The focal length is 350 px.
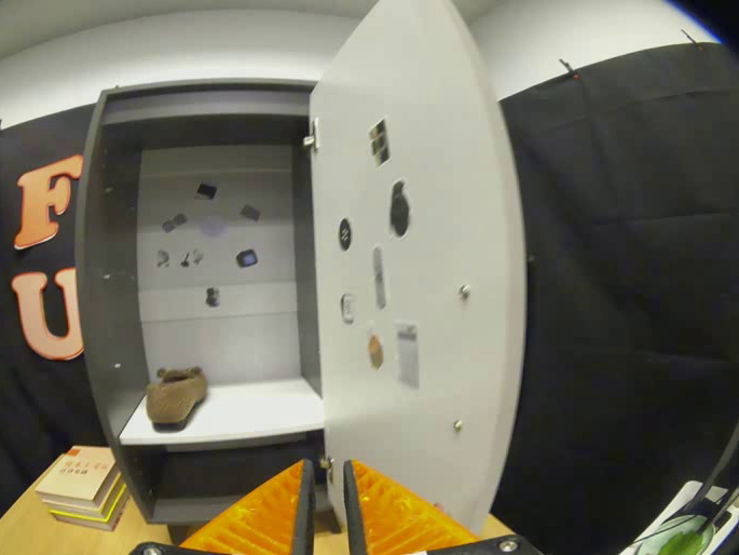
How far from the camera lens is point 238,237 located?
28.34 inches

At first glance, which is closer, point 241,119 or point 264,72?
point 241,119

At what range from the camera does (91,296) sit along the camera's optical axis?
1.221 feet

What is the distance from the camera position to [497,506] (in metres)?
1.05

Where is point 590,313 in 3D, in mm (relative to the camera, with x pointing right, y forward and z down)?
(641, 873, 96)

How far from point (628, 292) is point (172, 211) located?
1.13m

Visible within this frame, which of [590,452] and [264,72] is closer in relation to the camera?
[590,452]

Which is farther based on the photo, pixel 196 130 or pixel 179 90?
pixel 196 130

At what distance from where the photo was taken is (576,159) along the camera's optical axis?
2.854 feet

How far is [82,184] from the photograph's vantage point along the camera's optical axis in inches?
14.04

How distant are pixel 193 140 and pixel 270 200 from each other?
0.762 ft

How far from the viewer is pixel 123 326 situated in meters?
0.50

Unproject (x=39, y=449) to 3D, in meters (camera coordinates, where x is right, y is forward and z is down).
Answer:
(-1.049, 0.615, 0.603)

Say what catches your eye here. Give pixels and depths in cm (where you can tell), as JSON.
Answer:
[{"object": "open cabinet door", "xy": [418, 270]}, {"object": "shelf", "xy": [241, 416], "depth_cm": 48.6}]

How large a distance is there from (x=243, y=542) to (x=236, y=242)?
0.72 metres

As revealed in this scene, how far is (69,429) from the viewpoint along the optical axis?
2.253ft

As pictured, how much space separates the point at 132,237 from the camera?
0.59 m
